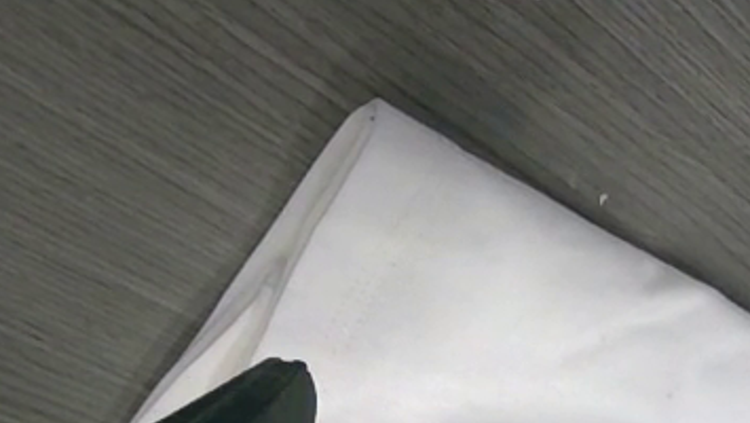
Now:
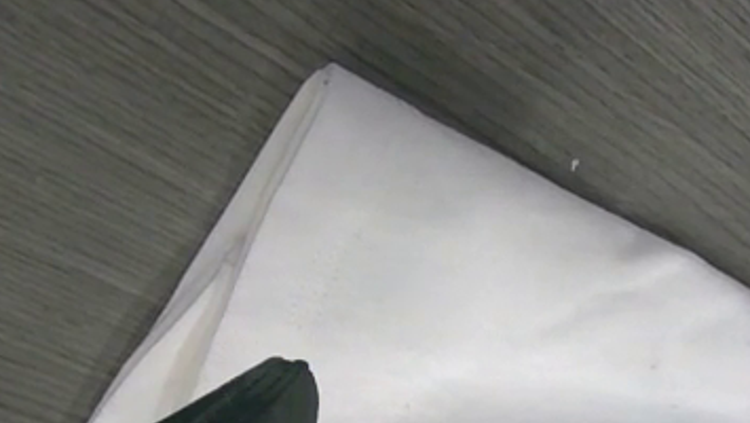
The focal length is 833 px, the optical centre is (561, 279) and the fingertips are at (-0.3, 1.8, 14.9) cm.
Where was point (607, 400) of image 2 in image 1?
out of view
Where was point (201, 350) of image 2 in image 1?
[239, 368]
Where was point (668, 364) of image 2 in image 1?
[684, 394]
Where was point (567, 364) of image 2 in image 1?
[588, 392]
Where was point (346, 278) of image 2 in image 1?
[381, 304]
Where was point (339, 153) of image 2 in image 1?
[380, 184]
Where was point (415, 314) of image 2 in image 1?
[444, 339]
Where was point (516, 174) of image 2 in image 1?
[549, 209]
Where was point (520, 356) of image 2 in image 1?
[544, 382]
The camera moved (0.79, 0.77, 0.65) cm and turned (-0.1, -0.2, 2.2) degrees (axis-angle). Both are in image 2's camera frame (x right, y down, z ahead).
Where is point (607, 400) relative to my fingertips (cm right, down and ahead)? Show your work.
Match in image 1: out of view, so can't triangulate
Depth ≈ 23.8 cm
Right of the camera = (x - centre x) · depth / focal length = (607 - 561) · 23.8 / 833 = 1.3 cm
Down from the camera = (y - centre y) · depth / focal length = (400 - 279) · 23.8 / 833 = 3.5 cm
Offset = (right, down, depth) - fingertips = (1.3, 3.5, 23.8) - (-0.3, 1.8, 14.9) = (1.6, 1.7, 8.9) cm
Between the fingers? no
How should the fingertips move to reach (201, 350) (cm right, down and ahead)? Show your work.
Match in image 1: (239, 368)
Lens distortion: small
Without the rotation = (239, 368) rotated by (0.1, 0.2, -2.2) degrees = (246, 379)
Shift in x = 246 - 201 = 45 px
Pixels from centre = 246 - 561 = -315 px
Depth = (focal length · move right - pixels from centre · move ahead) / shift = (833 · 0.79 - (-315) · 0.65) / 45 = (658.07 - (-204.75)) / 45 = 862.82 / 45 = 19.2 cm
Right of the camera = (x - centre x) · depth / focal length = (201 - 561) · 19.2 / 833 = -8.3 cm
Down from the camera = (y - centre y) · depth / focal length = (350 - 279) · 19.2 / 833 = 1.6 cm
Offset = (right, down, depth) - fingertips = (-8.3, 1.6, 19.2) - (-0.3, 1.8, 14.9) = (-8.0, -0.2, 4.3) cm
Between the fingers? no
